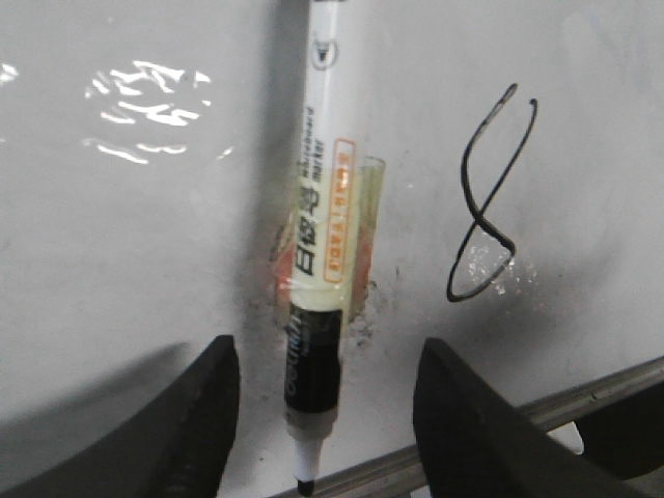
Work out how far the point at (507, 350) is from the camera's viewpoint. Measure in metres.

It's 0.232 m away.

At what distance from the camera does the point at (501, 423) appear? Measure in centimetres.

That's 8.1 cm.

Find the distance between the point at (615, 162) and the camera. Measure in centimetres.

Maybe 23.0 cm.

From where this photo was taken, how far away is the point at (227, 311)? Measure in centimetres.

I'd estimate 13.9 cm.

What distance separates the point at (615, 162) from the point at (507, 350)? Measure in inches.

I get 3.8 in.

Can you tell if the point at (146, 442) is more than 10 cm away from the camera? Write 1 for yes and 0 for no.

0

